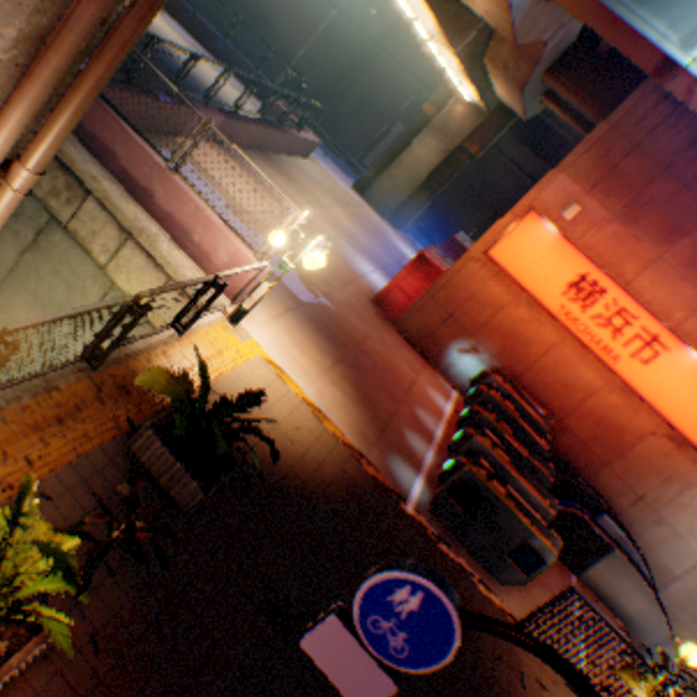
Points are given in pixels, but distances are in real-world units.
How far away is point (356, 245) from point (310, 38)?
2412 cm

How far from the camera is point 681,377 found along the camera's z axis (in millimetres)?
19883

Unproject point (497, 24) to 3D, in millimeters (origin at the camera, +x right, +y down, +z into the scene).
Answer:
(2699, -6134, 14170)

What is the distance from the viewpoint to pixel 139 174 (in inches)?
537

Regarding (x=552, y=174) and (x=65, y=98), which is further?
(x=552, y=174)

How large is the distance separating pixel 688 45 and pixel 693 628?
15.1 metres

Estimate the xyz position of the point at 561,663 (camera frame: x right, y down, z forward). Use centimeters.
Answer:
(100, 154, 416)

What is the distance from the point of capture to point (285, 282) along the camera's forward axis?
1711cm

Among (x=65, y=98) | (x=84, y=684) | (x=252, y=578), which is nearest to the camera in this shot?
(x=65, y=98)

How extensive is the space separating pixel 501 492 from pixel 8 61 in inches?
434

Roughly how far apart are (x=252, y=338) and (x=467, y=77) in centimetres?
1297

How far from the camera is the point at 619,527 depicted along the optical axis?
18.6 m

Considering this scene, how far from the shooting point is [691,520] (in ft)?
68.0

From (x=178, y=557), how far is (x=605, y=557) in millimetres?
11418

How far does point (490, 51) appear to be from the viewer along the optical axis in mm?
20936

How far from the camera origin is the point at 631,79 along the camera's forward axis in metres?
22.1

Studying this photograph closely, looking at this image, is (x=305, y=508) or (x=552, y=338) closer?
(x=305, y=508)

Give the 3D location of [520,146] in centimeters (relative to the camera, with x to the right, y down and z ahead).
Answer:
(921, -1146, 4309)

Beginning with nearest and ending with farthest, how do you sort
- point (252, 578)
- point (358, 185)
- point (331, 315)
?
point (252, 578)
point (331, 315)
point (358, 185)

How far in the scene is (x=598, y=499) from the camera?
748 inches

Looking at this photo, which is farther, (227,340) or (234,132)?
(234,132)

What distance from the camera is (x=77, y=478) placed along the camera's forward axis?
739cm

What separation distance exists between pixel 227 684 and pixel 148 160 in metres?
9.66
